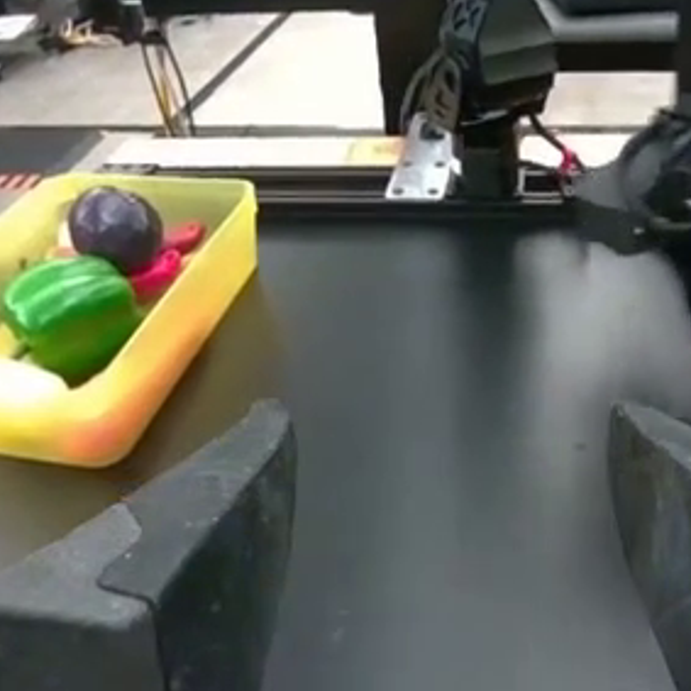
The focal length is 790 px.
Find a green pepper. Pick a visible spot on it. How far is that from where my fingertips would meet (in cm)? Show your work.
Where the fingertips would meet: pixel (456, 436), depth ≈ 11.0 cm
Green pepper: pixel (69, 301), depth ≈ 49.3 cm
Forward = object depth - fingertip depth = 49.3 - 11.0 = 38.3 cm
Right of the fingertips ≈ -20.6 cm
Down from the fingertips ≈ -1.7 cm
Total distance = sqrt(forward^2 + right^2 + down^2) = sqrt(38.3^2 + (-20.6)^2 + (-1.7)^2) = 43.5 cm
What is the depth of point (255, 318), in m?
0.572
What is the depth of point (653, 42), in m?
0.883
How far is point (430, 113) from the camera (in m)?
0.658
